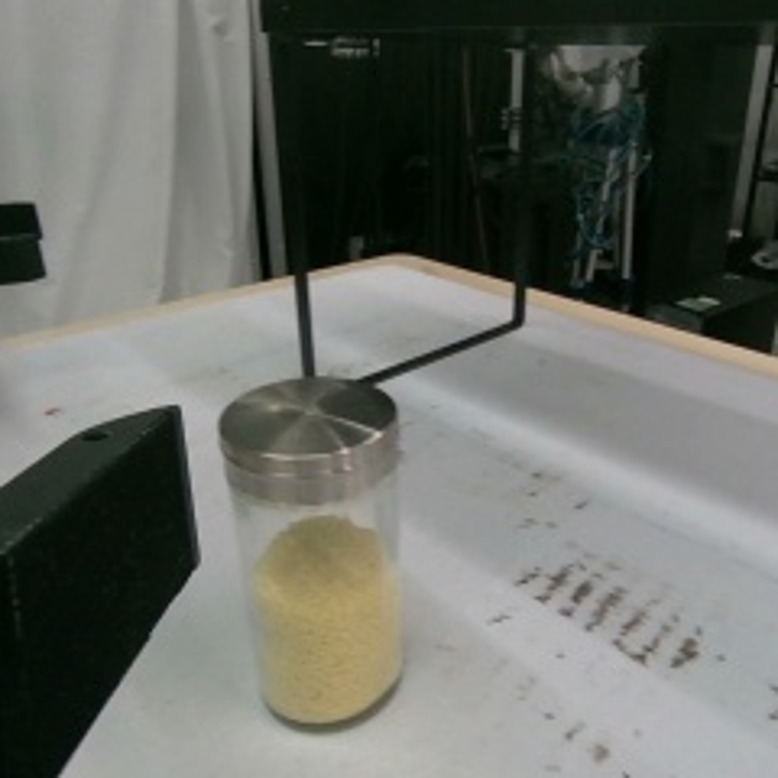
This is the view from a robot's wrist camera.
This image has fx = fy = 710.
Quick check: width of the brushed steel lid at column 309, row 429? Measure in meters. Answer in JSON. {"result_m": 0.045}
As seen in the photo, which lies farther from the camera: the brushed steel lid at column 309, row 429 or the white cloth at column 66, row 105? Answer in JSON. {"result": "white cloth"}
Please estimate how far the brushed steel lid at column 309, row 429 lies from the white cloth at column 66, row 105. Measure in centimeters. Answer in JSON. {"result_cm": 169.7}
